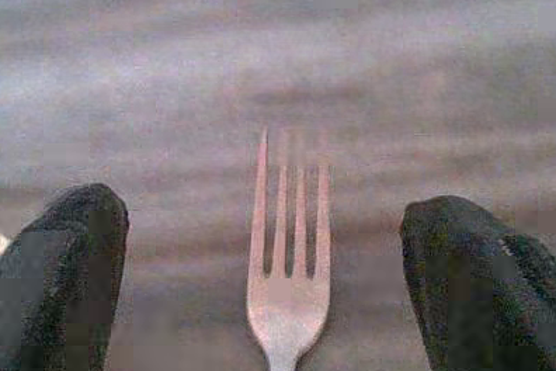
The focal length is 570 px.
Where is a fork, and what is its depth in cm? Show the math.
Pixel: (287, 304)
Opposite edges: (252, 328), (322, 328)
Span in pixels = 322 − 252 = 70 px
Actual span ≈ 1.9 cm
Distance = focal length × actual span / span in pixels = 570 × 1.9 / 70 = 15.5 cm
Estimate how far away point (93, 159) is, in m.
0.211
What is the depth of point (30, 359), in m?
0.060
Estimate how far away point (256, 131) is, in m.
0.212
